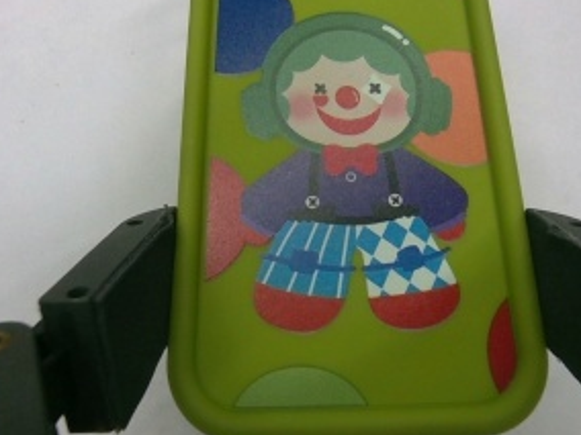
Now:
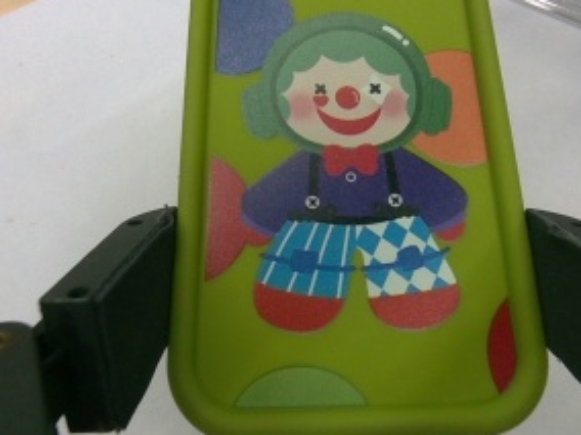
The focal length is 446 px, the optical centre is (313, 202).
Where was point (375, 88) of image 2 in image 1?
moved
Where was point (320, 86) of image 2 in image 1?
moved
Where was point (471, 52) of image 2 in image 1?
moved
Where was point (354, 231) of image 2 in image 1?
moved
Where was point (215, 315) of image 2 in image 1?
moved
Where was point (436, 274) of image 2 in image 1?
moved
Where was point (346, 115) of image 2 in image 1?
moved
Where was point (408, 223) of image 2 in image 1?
moved
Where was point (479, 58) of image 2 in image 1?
moved
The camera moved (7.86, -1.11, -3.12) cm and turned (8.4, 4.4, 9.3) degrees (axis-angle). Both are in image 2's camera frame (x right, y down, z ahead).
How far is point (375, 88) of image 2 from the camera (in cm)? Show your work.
Same point in image 1: it moved, so can't triangulate
Depth ≈ 9.5 cm
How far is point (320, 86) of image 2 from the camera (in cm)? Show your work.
Same point in image 1: it moved, so can't triangulate
Depth ≈ 9.6 cm
